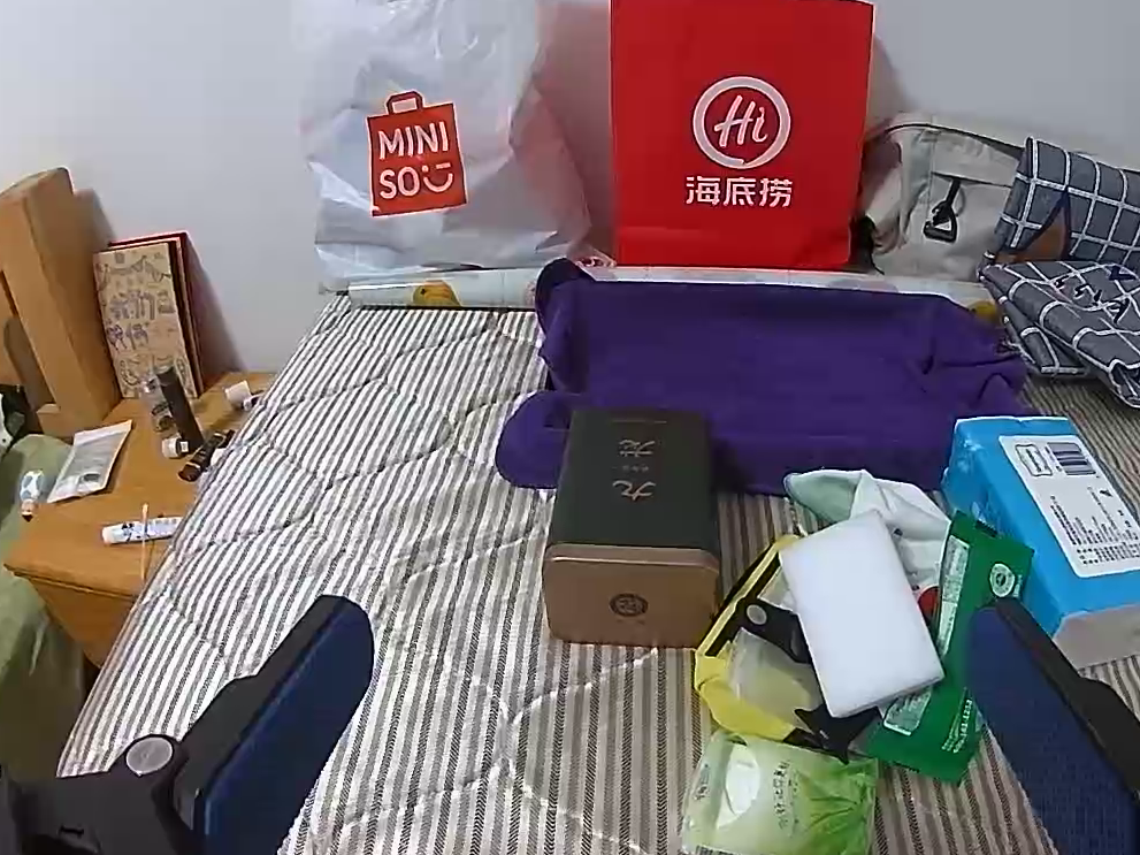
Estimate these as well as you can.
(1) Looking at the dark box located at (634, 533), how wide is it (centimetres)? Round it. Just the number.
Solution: 8
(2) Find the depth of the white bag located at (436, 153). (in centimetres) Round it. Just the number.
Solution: 54
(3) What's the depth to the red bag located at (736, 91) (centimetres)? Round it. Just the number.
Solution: 57
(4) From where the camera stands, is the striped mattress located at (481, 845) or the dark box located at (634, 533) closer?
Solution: striped mattress
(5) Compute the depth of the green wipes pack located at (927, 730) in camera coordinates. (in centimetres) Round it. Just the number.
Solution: 28
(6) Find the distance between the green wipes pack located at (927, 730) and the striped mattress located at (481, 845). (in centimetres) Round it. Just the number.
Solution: 20
